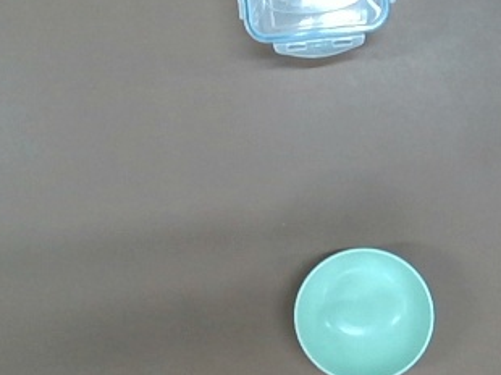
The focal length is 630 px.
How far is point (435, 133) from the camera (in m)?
0.632
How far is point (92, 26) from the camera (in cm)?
63.6
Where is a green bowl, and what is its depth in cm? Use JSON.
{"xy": [366, 314], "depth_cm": 64.7}
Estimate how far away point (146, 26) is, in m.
0.633
